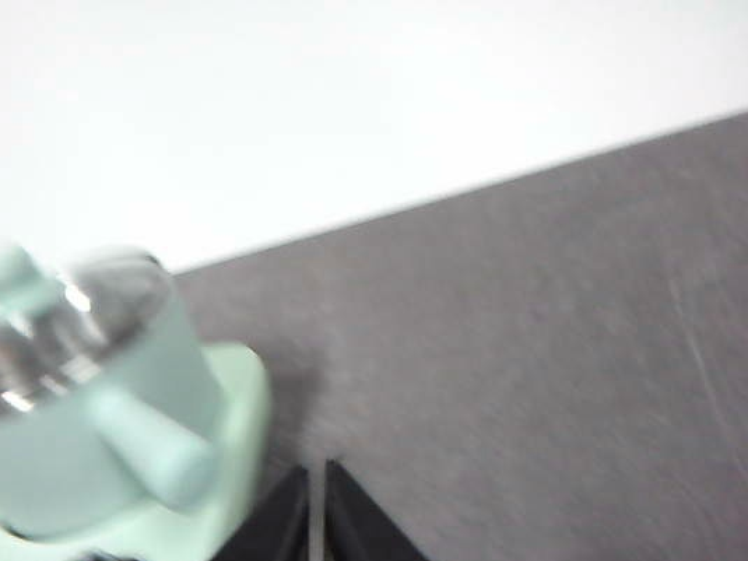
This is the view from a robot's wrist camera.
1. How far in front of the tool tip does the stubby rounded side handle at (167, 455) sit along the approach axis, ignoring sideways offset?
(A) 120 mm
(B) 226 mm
A
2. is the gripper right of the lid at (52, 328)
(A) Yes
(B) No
A
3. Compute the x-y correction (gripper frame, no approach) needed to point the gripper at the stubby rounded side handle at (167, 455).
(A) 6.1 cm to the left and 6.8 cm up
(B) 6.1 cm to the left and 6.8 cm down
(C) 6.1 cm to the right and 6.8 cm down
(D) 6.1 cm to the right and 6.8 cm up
B
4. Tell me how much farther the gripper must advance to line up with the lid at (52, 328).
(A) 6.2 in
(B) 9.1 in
B
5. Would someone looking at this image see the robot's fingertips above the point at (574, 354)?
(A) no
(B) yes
A
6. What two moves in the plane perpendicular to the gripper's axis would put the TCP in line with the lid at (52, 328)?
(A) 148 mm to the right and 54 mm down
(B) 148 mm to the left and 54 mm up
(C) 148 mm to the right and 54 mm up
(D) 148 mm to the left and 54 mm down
D
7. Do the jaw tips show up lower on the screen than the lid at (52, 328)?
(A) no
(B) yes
B
